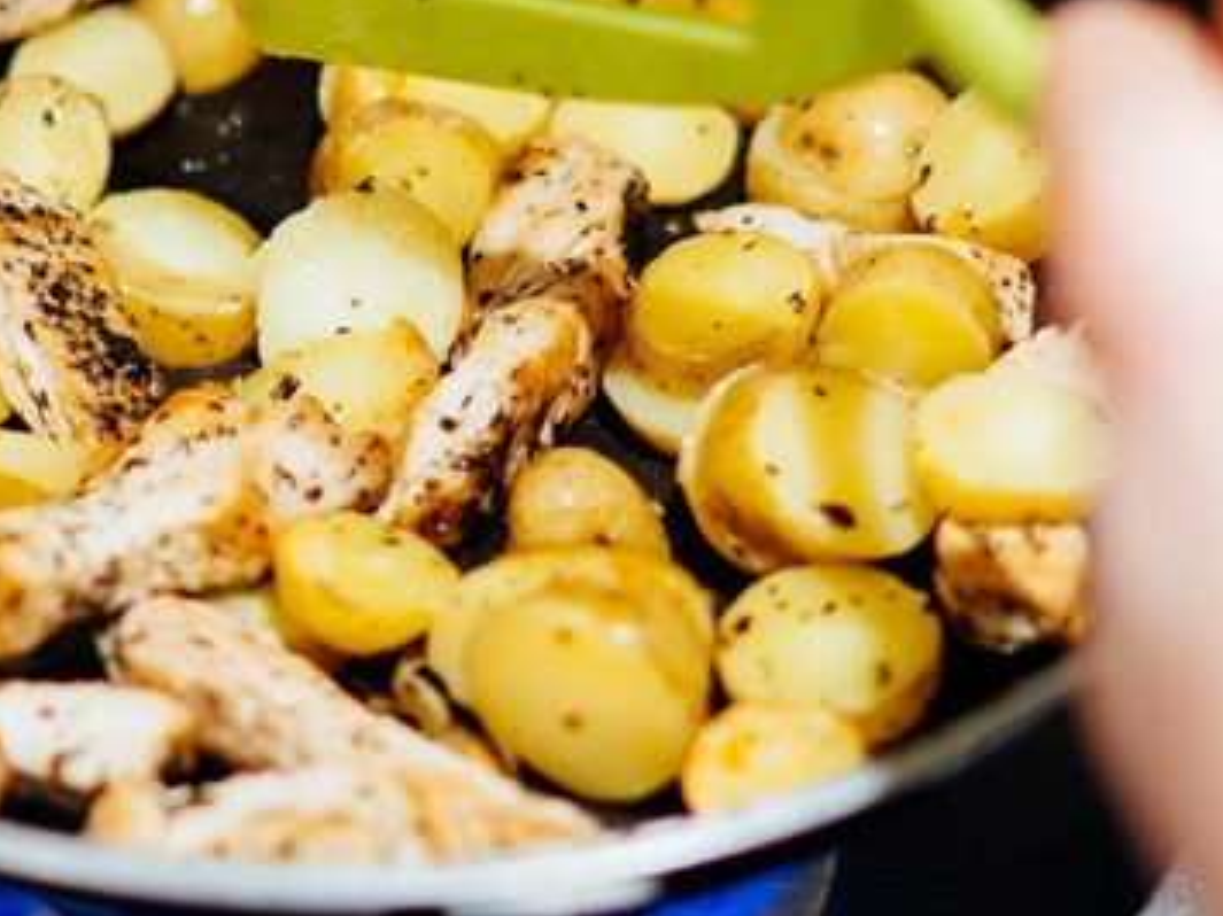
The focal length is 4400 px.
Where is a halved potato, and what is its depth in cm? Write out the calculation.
Position in the image: (807, 466)
Edges: (683, 456), (914, 483)
Size in the image = sqrt((914 - 683)**2 + (483 - 456)**2) = 233 px
Real size ~ 3.4 cm
Depth = focal length * real size / size in the image = 4400 * 3.4 / 233 = 64.2 cm
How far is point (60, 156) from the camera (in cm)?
70.3
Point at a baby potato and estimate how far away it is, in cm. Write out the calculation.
Position in the image: (587, 573)
Edges: (439, 611), (707, 590)
Size in the image = sqrt((707 - 439)**2 + (611 - 590)**2) = 269 px
Real size ~ 3.8 cm
Depth = focal length * real size / size in the image = 4400 * 3.8 / 269 = 62.2 cm
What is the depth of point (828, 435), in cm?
63.6
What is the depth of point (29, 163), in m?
0.700
